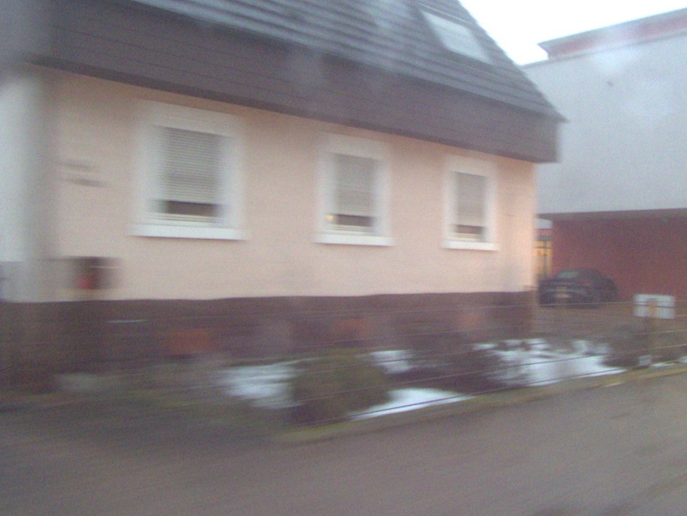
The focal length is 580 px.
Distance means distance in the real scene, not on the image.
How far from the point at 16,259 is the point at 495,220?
25.1 ft

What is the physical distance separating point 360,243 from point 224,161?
2.42 metres

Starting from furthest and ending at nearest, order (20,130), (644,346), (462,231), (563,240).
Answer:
1. (563,240)
2. (462,231)
3. (644,346)
4. (20,130)

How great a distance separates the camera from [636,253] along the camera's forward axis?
2037 centimetres

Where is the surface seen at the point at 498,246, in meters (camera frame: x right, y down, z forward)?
(2.98, -0.21, 10.77)

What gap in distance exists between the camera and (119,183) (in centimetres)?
725

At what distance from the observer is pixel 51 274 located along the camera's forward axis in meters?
6.87

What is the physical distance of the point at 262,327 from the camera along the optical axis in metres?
8.15

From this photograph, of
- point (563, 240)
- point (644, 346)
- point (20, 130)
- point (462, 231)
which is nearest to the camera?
point (20, 130)

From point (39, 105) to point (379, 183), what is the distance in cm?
473

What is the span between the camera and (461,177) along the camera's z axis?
10.3m

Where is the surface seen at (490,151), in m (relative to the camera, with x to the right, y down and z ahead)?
(2.77, -1.93, 10.66)

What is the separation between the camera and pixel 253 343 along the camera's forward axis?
8.21 m

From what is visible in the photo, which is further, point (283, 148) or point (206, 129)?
point (283, 148)

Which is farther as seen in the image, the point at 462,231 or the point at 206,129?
the point at 462,231

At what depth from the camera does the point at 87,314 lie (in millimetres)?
6810

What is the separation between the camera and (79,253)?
7031 mm

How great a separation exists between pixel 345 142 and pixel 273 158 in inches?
49.3

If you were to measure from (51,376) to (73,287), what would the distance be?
39.2 inches

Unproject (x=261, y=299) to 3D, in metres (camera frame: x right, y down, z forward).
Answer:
(-1.12, 0.56, 8.15)

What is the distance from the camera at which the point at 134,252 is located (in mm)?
7357

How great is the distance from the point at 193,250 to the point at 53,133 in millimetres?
2015

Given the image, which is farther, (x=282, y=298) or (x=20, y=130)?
(x=282, y=298)
